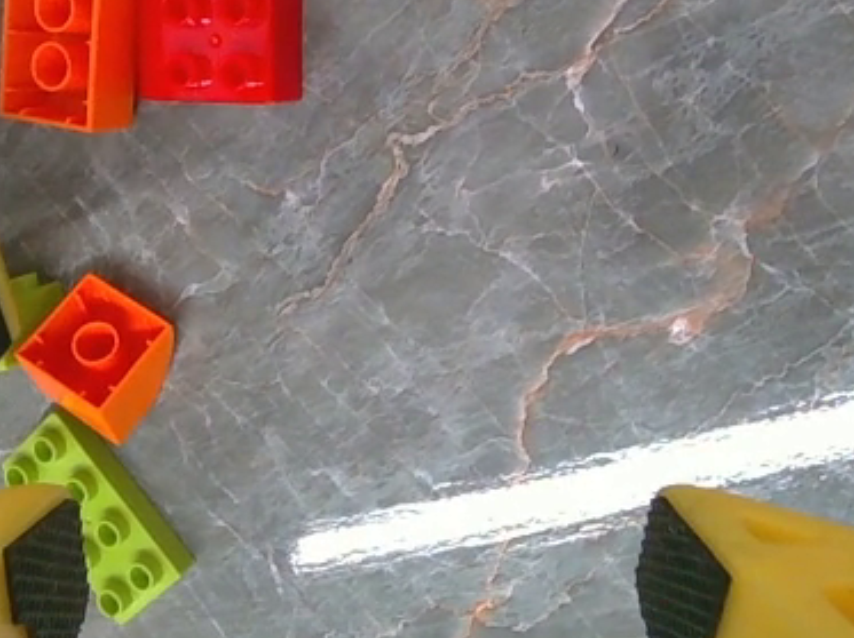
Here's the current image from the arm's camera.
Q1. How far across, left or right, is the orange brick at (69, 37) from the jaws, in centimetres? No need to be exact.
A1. left by 8

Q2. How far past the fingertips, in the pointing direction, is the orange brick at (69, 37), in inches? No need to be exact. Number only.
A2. 7

